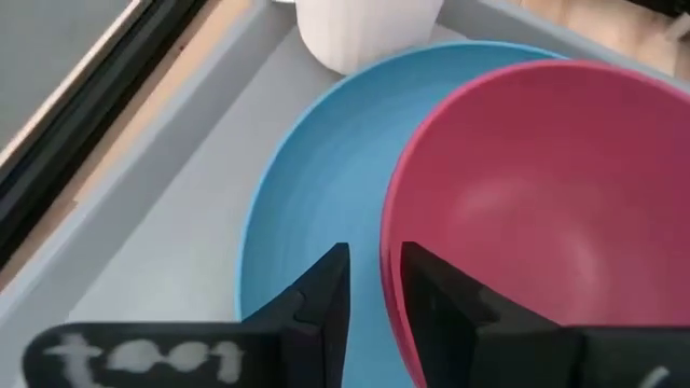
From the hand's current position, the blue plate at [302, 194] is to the left.
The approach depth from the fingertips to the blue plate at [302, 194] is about 7.6 cm.
